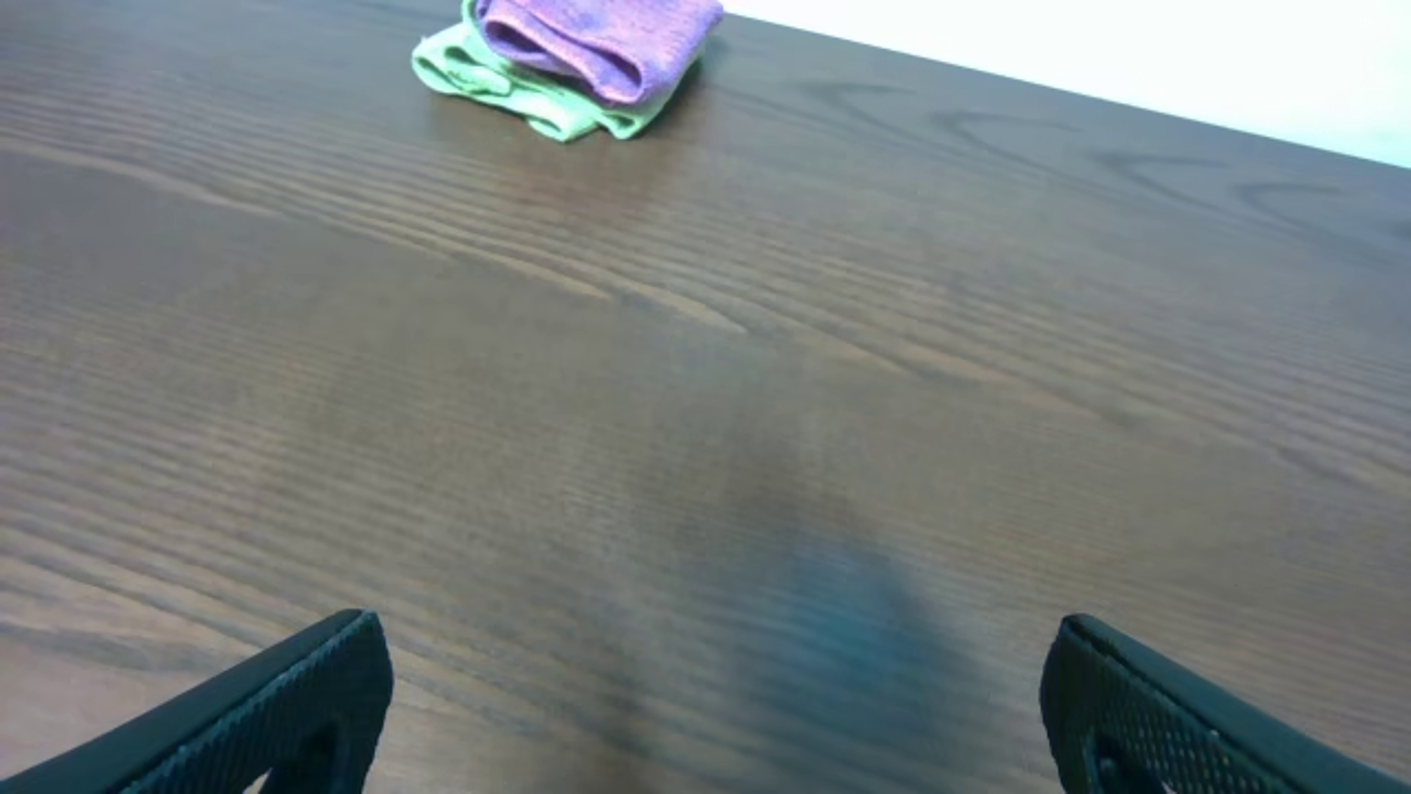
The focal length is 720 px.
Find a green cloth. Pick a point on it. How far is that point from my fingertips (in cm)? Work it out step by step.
Where the fingertips would meet: at (702, 651), depth ≈ 9.5 cm
Green cloth: at (464, 69), depth ≈ 39.3 cm
Forward = object depth - fingertip depth = 39.3 - 9.5 = 29.8 cm
Right of the fingertips ≈ -13.5 cm
Down from the fingertips ≈ -21.5 cm
Distance = √(forward² + right² + down²) = √(29.8² + (-13.5)² + (-21.5)²) = 39.1 cm
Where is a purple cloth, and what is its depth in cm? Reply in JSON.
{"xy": [614, 43], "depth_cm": 37.0}
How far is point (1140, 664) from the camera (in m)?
0.077
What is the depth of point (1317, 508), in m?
0.294
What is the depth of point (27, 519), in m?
0.219
